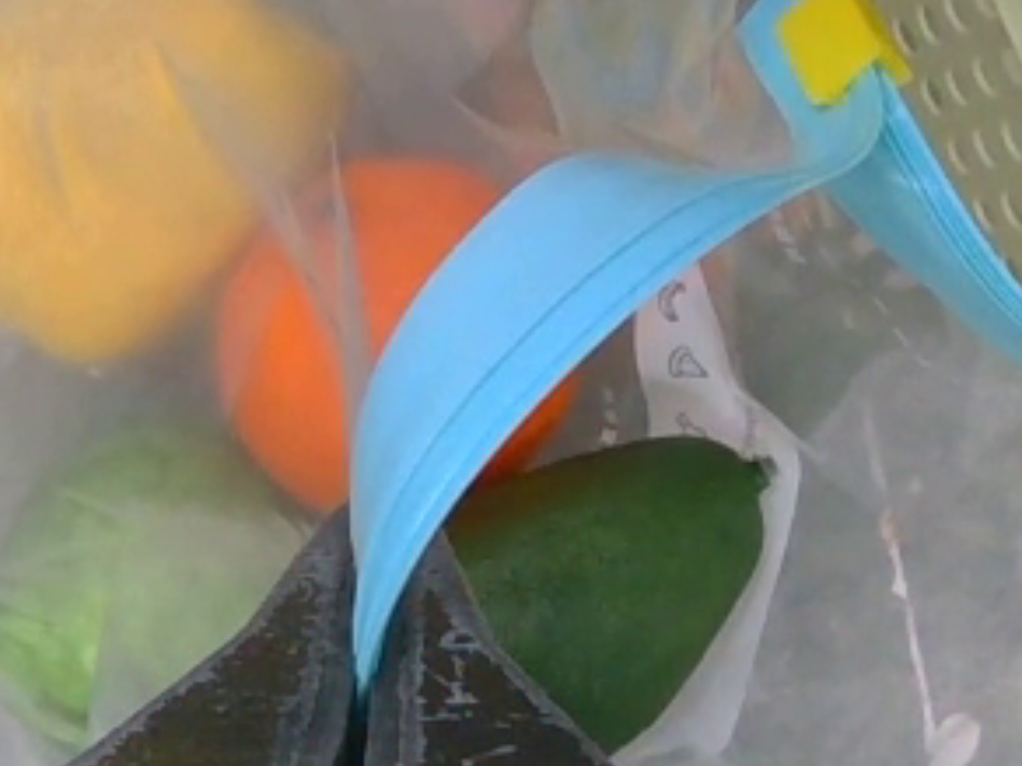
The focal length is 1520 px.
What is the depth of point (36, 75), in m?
0.292
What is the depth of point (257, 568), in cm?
28.8
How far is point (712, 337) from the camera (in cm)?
31.3
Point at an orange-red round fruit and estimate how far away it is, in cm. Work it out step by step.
Position in the image: (386, 215)
Edge pixels: (252, 458), (403, 162)
Size in pixels = √((403 − 252)² + (458 − 162)²) = 332 px
Physical size ≈ 6.7 cm
Distance from the camera = focal length × physical size / size in pixels = 1520 × 6.7 / 332 = 30.7 cm
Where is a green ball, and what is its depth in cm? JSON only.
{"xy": [152, 547], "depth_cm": 28.8}
